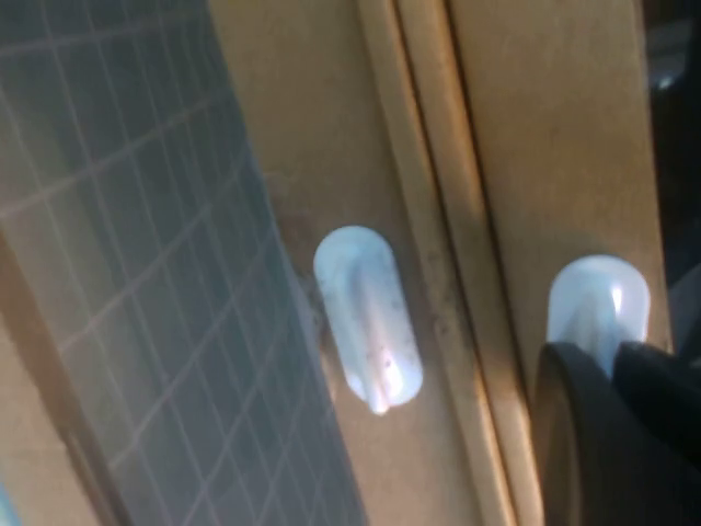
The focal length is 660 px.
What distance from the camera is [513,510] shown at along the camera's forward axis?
0.142m

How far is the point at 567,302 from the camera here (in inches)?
4.30

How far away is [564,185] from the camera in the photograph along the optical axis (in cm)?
10.6

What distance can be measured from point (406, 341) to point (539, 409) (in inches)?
1.08

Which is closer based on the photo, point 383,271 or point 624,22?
point 624,22

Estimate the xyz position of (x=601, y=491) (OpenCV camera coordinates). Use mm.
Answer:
(28, 24, 71)

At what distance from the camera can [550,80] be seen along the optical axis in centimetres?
10.0

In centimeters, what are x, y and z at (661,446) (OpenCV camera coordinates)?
(3.9, 2.2, 8.1)

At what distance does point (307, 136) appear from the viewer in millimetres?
117

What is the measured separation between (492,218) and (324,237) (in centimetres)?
3.1

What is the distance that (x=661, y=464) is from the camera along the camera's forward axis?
0.077 m

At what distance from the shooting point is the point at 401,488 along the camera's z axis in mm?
148

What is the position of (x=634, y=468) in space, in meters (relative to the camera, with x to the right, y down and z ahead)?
(0.033, 0.023, 0.076)

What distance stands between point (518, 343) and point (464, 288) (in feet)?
0.047

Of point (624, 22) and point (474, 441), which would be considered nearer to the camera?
point (624, 22)

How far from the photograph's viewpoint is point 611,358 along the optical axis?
0.351 feet

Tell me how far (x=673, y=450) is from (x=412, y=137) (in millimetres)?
60

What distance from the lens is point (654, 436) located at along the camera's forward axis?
84 millimetres

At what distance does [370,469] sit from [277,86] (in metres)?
0.085

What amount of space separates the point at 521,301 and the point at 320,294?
3.8 cm
